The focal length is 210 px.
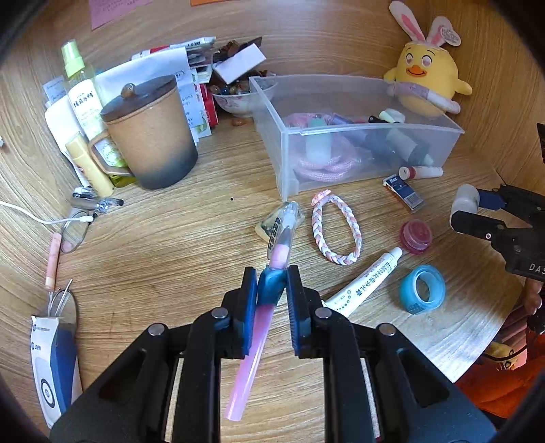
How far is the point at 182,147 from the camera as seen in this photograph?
20.5 cm

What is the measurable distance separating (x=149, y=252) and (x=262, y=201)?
0.400ft

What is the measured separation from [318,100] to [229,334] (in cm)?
31.4

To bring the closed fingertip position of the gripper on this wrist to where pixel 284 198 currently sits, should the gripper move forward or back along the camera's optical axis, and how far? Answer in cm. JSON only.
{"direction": "forward", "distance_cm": 6.7}

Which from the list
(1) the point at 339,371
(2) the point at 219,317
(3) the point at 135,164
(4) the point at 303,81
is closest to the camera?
(1) the point at 339,371

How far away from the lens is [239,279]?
15.8 centimetres

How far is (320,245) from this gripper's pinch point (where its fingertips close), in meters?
0.055

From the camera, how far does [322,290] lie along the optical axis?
5.91 inches

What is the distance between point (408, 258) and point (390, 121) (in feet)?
0.676

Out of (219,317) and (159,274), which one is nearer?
(219,317)

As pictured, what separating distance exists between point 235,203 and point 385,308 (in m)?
0.165

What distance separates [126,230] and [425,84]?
527mm

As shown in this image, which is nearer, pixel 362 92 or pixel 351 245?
pixel 351 245

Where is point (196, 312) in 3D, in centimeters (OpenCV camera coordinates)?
(-5.9, 7.1, 14.3)

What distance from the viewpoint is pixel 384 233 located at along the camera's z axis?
17.5 centimetres

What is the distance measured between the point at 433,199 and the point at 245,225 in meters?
0.219

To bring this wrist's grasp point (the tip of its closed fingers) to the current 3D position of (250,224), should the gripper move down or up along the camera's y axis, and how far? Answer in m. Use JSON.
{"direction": "up", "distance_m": 0.031}

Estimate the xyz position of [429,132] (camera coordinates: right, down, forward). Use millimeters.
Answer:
(170, -95, 164)

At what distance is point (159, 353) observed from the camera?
5.2 cm

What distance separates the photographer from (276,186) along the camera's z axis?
214mm

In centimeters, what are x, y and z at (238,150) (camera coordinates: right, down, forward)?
(-4.3, -8.9, 25.5)

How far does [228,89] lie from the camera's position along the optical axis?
257 mm

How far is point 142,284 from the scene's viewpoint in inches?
6.12

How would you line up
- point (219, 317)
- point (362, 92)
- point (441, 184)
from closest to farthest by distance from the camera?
point (219, 317)
point (441, 184)
point (362, 92)

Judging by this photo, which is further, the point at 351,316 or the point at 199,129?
the point at 199,129

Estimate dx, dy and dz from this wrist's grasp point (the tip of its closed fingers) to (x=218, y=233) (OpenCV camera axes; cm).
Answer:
(-4.9, -2.3, 5.4)

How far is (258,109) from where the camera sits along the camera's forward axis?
22.3 centimetres
